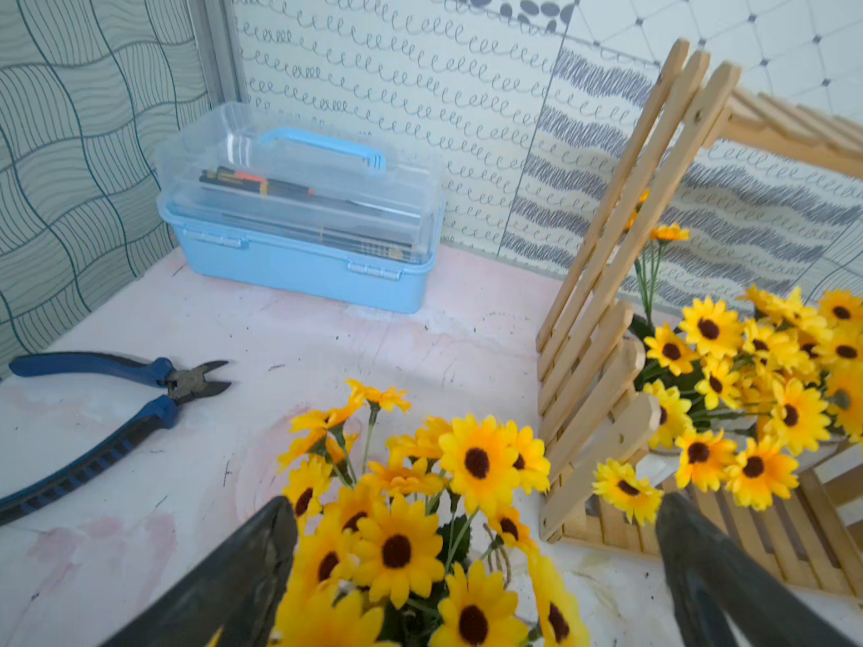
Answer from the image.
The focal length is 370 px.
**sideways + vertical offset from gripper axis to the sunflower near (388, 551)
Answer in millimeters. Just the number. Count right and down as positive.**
(-34, 57)

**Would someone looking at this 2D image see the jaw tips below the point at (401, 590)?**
no

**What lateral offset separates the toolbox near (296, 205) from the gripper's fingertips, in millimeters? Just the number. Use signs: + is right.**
-174

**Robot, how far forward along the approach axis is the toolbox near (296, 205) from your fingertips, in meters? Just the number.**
0.301

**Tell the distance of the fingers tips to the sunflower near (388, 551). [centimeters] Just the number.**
7.1

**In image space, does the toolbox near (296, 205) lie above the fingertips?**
yes

